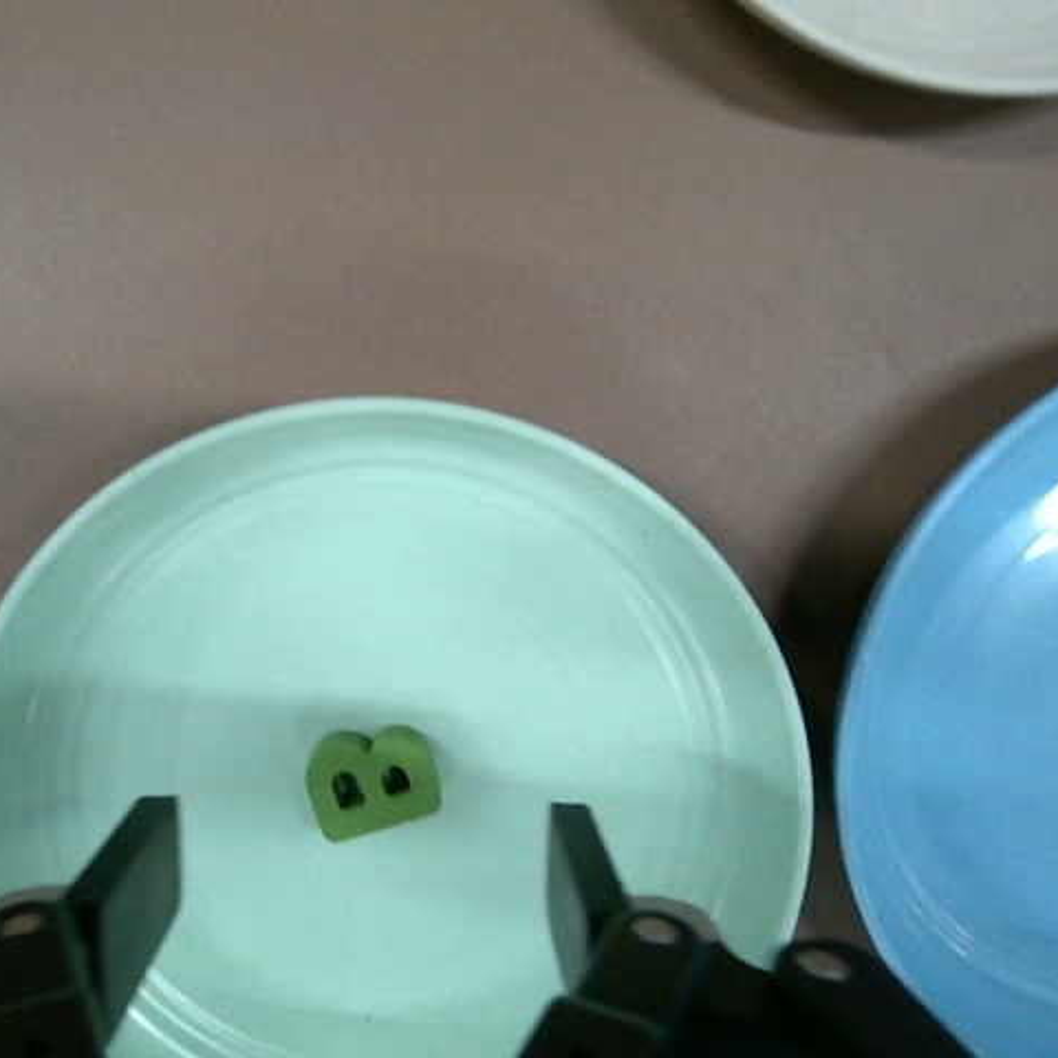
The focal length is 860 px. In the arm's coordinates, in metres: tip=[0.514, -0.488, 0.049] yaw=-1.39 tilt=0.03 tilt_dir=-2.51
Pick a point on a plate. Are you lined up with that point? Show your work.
Plate: pixel (309, 571)
Where the gripper would land: (370, 791)
Error right in the image ≈ -0.014 m
Error up in the image ≈ 0.049 m
Image right, in the arm's axes = (cos(yaw), sin(yaw)) = (cos(-1.39), sin(-1.39)) = (0.180, -0.984)
Image up, in the arm's axes = (-sin(yaw), cos(yaw)) = (0.984, 0.180)
Move = error right * image right + error up * image up = -0.014 * (0.180, -0.984) + 0.049 * (0.984, 0.180) = (0.046, 0.023) m
Goal = tip + move = (0.514, -0.488) + (0.046, 0.023) = (0.560, -0.465) m
Length of the move = sqrt(0.046^2 + 0.023^2) = 0.051 m
Lined up (within 0.02 m)? 0.051 >= 0.02, so no
